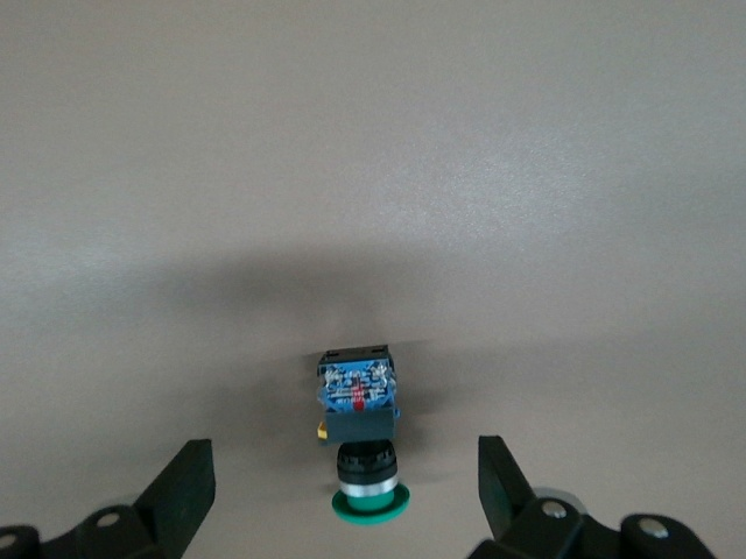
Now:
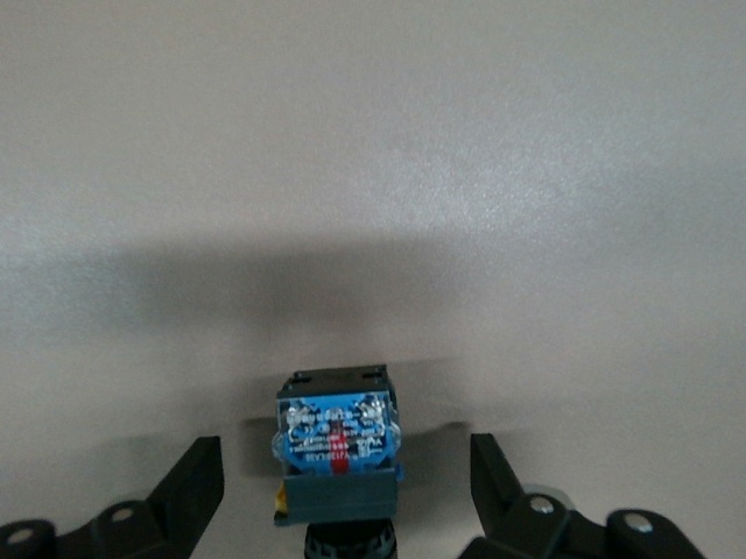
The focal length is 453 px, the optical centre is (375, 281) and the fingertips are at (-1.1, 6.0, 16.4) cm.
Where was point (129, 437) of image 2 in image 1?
[199, 387]
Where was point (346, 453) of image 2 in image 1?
[363, 398]
